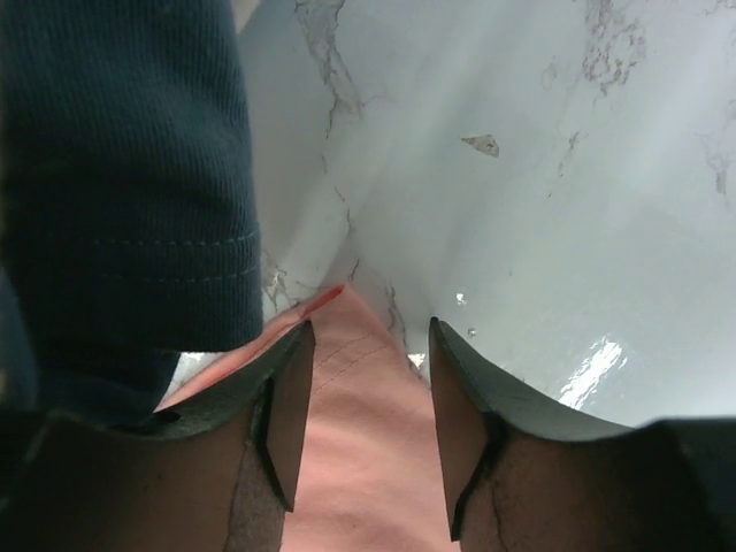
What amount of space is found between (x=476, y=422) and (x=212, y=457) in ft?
0.15

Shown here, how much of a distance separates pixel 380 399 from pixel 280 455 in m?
0.07

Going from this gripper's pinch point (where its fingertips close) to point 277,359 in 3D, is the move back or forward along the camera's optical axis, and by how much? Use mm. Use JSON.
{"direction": "back", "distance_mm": 42}

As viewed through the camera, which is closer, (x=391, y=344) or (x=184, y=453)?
(x=184, y=453)

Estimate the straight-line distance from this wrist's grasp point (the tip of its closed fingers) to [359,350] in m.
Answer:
0.01

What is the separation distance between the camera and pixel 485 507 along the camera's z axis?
0.07m

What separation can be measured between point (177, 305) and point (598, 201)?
12.7 cm

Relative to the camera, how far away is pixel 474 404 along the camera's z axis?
83 millimetres

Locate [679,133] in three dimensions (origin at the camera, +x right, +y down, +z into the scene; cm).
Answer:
(9.2, -4.4, 13.5)

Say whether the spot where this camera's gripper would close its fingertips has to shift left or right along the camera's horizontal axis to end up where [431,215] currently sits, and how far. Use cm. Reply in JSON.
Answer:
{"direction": "right", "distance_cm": 2.0}

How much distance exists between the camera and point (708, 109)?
13.3 cm

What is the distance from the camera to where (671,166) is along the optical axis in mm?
138

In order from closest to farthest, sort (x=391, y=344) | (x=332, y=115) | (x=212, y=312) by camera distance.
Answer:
(x=212, y=312) → (x=332, y=115) → (x=391, y=344)

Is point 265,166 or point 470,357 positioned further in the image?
point 265,166

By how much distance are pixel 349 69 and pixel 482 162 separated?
4.8cm

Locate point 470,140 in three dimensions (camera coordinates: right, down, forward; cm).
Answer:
(2.9, -4.1, 13.6)

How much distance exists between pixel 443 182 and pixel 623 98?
5.8 centimetres

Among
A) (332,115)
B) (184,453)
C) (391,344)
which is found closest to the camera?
(184,453)

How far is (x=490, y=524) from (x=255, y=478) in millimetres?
41

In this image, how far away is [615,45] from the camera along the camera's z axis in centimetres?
12.7

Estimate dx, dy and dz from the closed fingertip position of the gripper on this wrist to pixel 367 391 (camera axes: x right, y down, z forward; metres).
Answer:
(-0.001, 0.022, 0.013)

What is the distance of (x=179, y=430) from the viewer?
66 millimetres

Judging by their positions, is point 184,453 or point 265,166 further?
point 265,166

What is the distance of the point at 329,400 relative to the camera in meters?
0.16

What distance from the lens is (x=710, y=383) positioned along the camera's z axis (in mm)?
161

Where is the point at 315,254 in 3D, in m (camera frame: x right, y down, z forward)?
(-0.019, -0.007, 0.146)

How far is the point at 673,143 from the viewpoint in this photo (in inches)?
5.34
